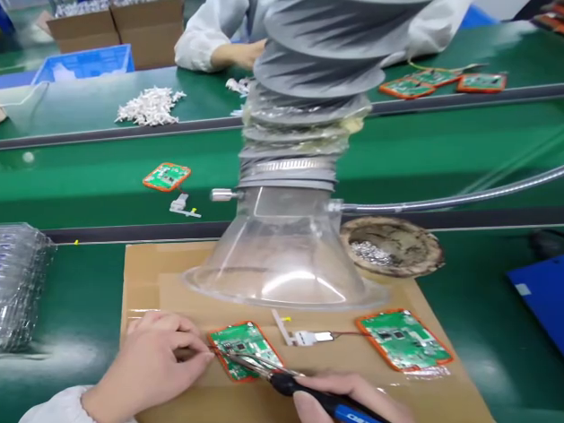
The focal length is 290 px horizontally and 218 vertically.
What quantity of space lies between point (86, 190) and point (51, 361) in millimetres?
827

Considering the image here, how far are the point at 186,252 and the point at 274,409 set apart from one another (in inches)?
10.34

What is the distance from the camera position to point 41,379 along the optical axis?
226mm

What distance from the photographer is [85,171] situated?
83.8 centimetres

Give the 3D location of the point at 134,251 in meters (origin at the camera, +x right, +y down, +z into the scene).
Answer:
(-0.196, 0.068, 0.375)

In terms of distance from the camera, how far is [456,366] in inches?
15.00

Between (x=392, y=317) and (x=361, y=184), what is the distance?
83.4 cm

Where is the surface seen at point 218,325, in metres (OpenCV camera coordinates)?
(-0.062, 0.178, 0.329)

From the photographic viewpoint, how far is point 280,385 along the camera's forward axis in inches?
10.03

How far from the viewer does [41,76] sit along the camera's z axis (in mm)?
1157

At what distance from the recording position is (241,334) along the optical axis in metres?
0.327

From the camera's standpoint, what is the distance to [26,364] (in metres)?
0.234

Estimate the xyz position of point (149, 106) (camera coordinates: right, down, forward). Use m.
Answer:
(-0.274, -0.310, 0.636)

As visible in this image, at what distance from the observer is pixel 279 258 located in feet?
0.888

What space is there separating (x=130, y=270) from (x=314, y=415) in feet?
0.915

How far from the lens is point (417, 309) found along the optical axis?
1.385 ft
